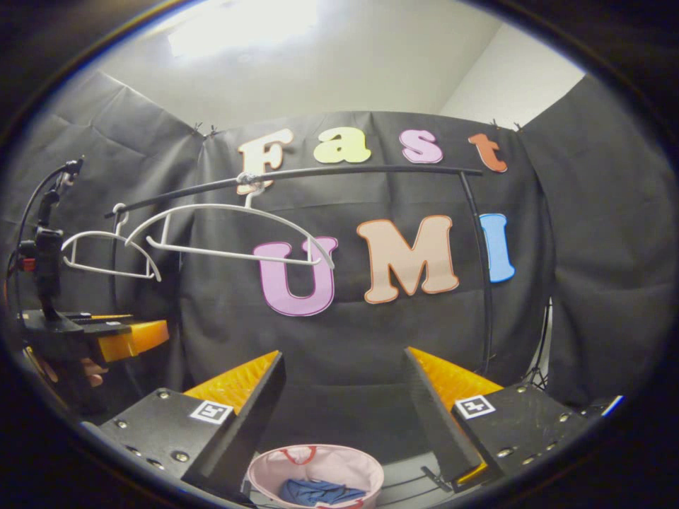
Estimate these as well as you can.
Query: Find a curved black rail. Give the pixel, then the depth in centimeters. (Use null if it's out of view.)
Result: (346, 170), 42.7 centimetres
